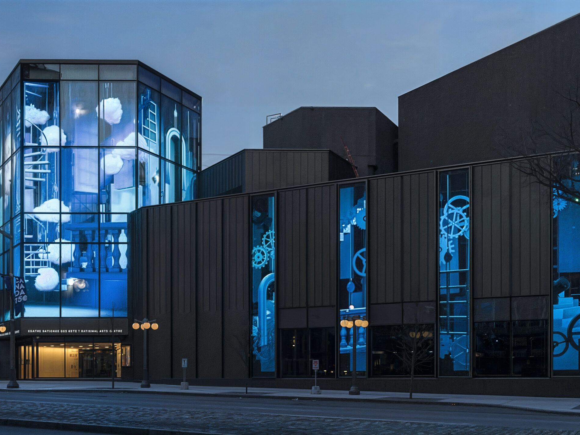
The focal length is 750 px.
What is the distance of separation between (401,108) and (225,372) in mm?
21337

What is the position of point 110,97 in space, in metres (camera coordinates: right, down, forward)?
(-12.80, -8.56, 52.89)

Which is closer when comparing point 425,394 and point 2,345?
point 425,394

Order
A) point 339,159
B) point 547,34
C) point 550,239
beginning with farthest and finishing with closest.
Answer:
1. point 339,159
2. point 547,34
3. point 550,239

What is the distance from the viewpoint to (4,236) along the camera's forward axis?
57252mm

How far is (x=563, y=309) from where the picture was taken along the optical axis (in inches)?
1362

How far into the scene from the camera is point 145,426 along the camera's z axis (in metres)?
15.2

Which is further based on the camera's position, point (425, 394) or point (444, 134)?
point (444, 134)

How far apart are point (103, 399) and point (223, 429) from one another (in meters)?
14.8

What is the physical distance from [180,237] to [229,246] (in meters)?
4.23

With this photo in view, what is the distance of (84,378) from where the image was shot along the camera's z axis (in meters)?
52.6

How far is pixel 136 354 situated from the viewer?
50.2m

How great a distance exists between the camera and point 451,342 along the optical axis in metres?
37.1

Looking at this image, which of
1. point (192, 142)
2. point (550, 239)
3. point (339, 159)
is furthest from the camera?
point (192, 142)

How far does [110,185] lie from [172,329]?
39.1 feet

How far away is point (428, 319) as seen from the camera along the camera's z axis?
1488 inches

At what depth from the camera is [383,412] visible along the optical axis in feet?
75.2

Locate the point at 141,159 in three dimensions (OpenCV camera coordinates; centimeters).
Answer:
(-1063, -418, 5294)

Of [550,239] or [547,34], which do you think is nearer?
[550,239]

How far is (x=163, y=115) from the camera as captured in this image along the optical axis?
182 ft

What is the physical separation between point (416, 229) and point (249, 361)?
12607 mm

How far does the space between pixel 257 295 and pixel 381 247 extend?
334 inches

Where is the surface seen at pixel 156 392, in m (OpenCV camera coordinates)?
(-6.64, 8.75, 37.01)
